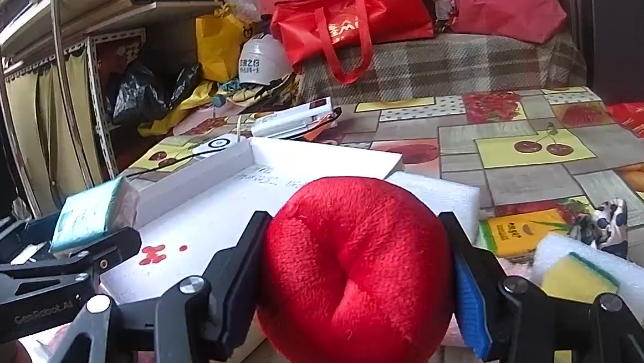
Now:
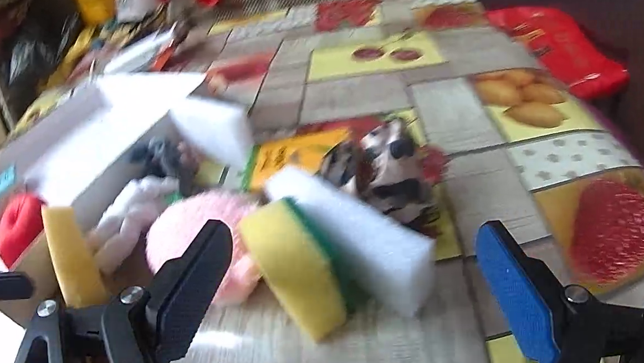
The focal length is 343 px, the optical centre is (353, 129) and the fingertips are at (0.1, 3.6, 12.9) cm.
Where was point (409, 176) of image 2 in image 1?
[624, 239]
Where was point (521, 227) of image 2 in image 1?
out of view
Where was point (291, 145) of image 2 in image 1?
[516, 221]
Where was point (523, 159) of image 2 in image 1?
out of view
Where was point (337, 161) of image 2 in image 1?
[586, 228]
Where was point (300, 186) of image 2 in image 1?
[570, 246]
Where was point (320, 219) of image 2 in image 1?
[598, 266]
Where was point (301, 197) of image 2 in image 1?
[579, 253]
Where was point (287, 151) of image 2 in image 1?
[516, 225]
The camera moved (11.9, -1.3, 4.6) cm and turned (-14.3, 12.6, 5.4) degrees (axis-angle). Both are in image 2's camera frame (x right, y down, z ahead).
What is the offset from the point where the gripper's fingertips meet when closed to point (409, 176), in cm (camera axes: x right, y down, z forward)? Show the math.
In image 1: (624, 239)
Lens distortion: too large to triangulate
Estimated depth ≈ 17.4 cm
Right of the camera = (x - centre x) · depth / focal length = (409 - 353) · 17.4 / 343 = 2.8 cm
Down from the camera = (y - centre y) · depth / focal length = (176 - 129) · 17.4 / 343 = 2.4 cm
From the fingertips = (right, down, depth) - fingertips = (2.8, 2.4, 17.4) - (0.1, 3.6, 12.9) = (2.7, -1.2, 4.5) cm
Is that point where the fingertips would close? no
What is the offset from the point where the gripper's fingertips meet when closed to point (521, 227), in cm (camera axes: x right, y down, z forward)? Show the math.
In image 1: out of view, so can't triangulate
Estimated depth ≈ 17.5 cm
Right of the camera ≈ 9.7 cm
Down from the camera ≈ 5.6 cm
From the fingertips = (right, down, depth) - fingertips = (9.7, 5.6, 17.5) - (0.1, 3.6, 12.9) = (9.6, 2.0, 4.6) cm
Is that point where the fingertips would close? no
